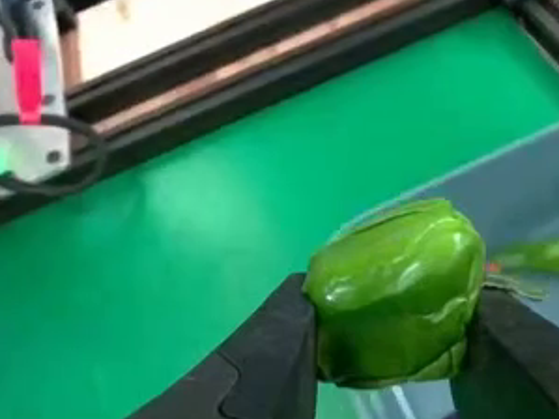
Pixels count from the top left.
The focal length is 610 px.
Operator: Which is the far one, pixel (488, 397) or pixel (257, 158)?
Options: pixel (257, 158) | pixel (488, 397)
Robot: pixel (257, 158)
Operator: Which sits in front relative to the camera, pixel (436, 165) or pixel (120, 103)?
Options: pixel (120, 103) | pixel (436, 165)
Robot: pixel (436, 165)
Operator: How far does pixel (79, 75) lie from the point of view of this shot?
Options: 44.0 cm | 31.0 cm | 21.9 cm
Robot: 44.0 cm
Operator: What's the camera depth reading for pixel (68, 292)?
Options: 34.1 cm | 62.5 cm | 18.7 cm | 114.3 cm
Robot: 34.1 cm
Operator: depth from camera for pixel (537, 128)
Options: 16.6 cm | 30.4 cm
Robot: 30.4 cm
